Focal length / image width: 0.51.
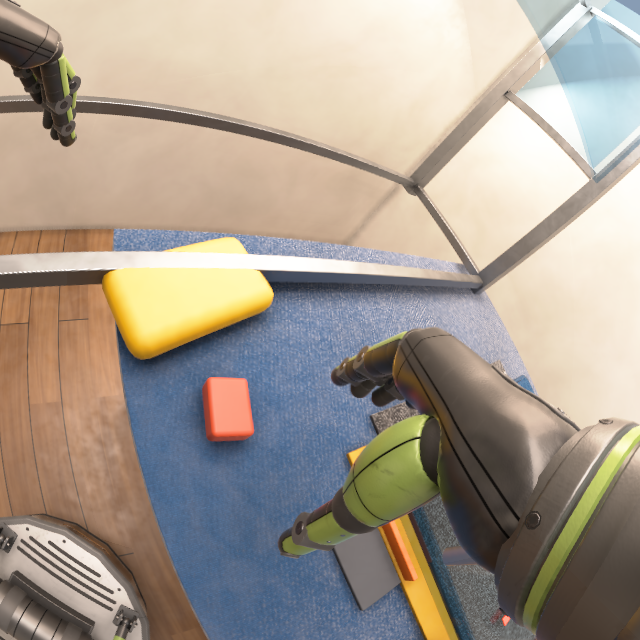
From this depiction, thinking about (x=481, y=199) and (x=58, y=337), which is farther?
(x=481, y=199)

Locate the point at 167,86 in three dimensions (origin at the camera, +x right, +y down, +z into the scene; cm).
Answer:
(-49.0, -75.1, 77.1)

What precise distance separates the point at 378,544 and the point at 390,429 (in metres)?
0.378

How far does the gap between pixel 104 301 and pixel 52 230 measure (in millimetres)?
452

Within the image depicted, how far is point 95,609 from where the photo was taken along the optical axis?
38.1 cm

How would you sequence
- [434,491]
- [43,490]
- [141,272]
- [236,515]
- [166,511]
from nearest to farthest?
[434,491], [166,511], [236,515], [141,272], [43,490]

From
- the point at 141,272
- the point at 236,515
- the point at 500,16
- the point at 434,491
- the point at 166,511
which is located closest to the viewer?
the point at 434,491

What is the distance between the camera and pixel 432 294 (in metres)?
0.799

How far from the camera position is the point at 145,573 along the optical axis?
2.126 ft

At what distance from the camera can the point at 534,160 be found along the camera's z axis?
3.479 ft

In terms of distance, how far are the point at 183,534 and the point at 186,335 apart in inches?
8.84

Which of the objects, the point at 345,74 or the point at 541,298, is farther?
the point at 541,298

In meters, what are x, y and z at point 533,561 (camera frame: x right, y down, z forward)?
(0.041, 0.047, 0.041)

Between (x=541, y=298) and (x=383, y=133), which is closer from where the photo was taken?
(x=541, y=298)

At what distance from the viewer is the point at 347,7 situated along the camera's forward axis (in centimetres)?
70.3

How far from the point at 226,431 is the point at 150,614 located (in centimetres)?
88.1

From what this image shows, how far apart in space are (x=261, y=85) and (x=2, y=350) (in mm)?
1271

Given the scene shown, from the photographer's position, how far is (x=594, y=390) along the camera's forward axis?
0.940 m

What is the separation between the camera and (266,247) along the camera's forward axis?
21.98 inches

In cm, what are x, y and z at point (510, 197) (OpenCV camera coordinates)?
(83.6, -53.7, 118.2)

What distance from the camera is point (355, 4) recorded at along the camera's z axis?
0.696 metres

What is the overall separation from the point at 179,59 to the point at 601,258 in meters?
1.630

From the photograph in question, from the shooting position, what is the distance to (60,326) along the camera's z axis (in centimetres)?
88.1
